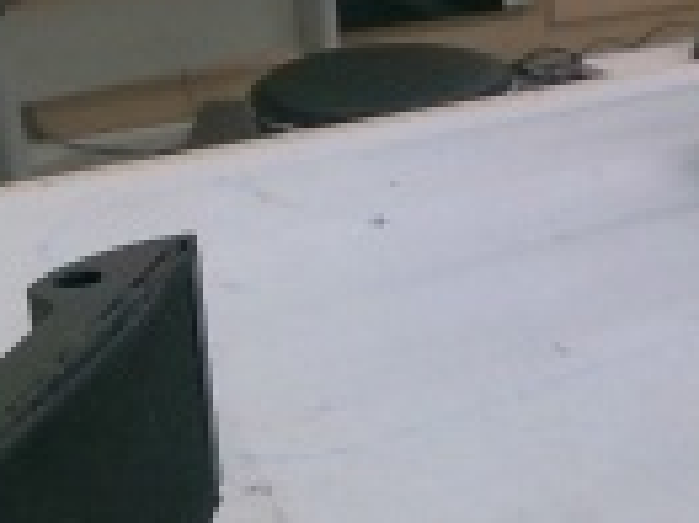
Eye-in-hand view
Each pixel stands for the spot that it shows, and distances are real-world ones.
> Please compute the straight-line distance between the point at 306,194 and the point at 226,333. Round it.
Approx. 4in
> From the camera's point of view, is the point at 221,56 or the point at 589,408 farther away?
The point at 221,56
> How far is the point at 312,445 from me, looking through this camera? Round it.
Approx. 10in
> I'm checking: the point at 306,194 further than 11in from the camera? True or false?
True
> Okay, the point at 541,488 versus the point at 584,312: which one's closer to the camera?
The point at 541,488
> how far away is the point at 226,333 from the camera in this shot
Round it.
Approx. 12in
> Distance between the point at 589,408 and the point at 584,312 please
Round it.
Approx. 2in
